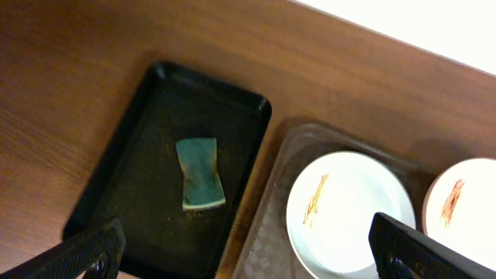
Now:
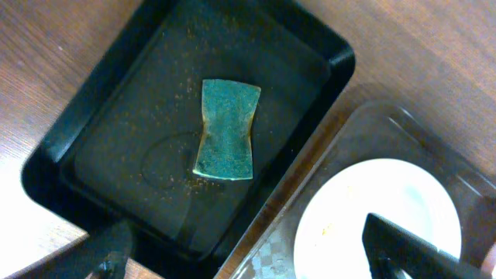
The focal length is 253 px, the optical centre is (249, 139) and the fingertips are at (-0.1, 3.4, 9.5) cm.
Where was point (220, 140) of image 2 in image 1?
[196, 179]
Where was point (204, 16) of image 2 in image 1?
[170, 102]
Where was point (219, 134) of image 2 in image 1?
[195, 175]
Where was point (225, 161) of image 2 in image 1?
[202, 192]
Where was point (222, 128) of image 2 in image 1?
[195, 170]
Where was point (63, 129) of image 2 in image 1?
[85, 202]
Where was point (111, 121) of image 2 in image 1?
[118, 187]
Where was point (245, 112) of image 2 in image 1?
[208, 156]
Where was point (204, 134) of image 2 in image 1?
[184, 178]
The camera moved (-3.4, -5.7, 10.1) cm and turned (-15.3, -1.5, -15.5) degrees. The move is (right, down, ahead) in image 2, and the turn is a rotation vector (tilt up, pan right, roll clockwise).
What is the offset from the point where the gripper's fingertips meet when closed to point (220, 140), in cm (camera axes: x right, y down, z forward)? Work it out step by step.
In image 1: (196, 179)
Lens distortion: small
With the camera's turn undone = (196, 179) rotated by (15.3, 1.5, 15.5) degrees = (203, 97)
Parallax in y = 97 - 140 = -43 px
Pixels from centre = 97 - 139 = -42 px
Depth = (focal length × move down - pixels from centre × move ahead) / parallax = (253 × (-5.7) - (-42) × 10.1) / (-43) = (-1442.1 - (-424.2)) / (-43) = -1017.9 / (-43) = 23.7 cm
Right of the camera = (x - centre x) × depth / focal length = (220 - 249) × 23.7 / 253 = -2.7 cm
Down from the camera = (y - centre y) × depth / focal length = (140 - 139) × 23.7 / 253 = 0.1 cm
From the fingertips = (right, down, depth) - fingertips = (-2.7, 0.1, 23.7) - (-0.1, 3.4, 9.5) = (-2.6, -3.3, 14.2) cm
Would closing now pinch that exact spot? no
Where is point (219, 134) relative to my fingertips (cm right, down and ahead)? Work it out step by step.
In image 1: (195, 175)
Lens distortion: small
With the camera's turn undone = (195, 175) rotated by (15.3, 1.5, 15.5) degrees = (203, 93)
Parallax in y = 93 - 134 = -41 px
Pixels from centre = 93 - 139 = -46 px
Depth = (focal length × move down - pixels from centre × move ahead) / parallax = (253 × (-5.7) - (-46) × 10.1) / (-41) = (-1442.1 - (-464.6)) / (-41) = -977.5 / (-41) = 23.8 cm
Right of the camera = (x - centre x) × depth / focal length = (219 - 249) × 23.8 / 253 = -2.8 cm
Down from the camera = (y - centre y) × depth / focal length = (134 - 139) × 23.8 / 253 = -0.5 cm
From the fingertips = (right, down, depth) - fingertips = (-2.8, -0.5, 23.8) - (-0.1, 3.4, 9.5) = (-2.7, -3.9, 14.3) cm
Would closing now pinch that exact spot? no
